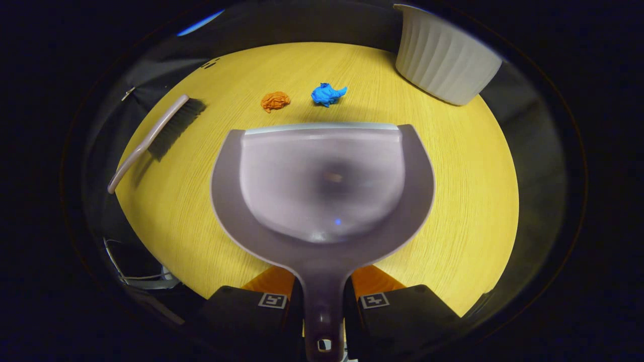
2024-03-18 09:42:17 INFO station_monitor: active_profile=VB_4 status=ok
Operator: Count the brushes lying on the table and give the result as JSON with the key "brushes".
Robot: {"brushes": 1}
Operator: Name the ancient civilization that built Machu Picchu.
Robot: Machu Picchu was built by the Inca civilization.
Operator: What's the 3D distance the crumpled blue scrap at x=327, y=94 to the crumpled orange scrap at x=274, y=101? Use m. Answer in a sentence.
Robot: It's about 0.070 m.
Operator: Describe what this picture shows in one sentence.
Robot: A wide-angle view shows a gripper holding a pale purple dustpan over a yellow wooden table with a brush, two crumpled scraps and a ribbed, light-coloured bin.
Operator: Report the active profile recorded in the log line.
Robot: VB_4
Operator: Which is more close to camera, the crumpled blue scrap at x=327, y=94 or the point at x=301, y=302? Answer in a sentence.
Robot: Pretty sure it's the point at x=301, y=302.
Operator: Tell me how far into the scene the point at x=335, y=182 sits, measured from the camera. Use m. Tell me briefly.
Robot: 0.157 m.
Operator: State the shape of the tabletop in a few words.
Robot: Rounded, with curved edges
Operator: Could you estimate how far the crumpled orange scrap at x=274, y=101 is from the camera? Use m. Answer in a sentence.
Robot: It's roughly 0.180 m from the lens.
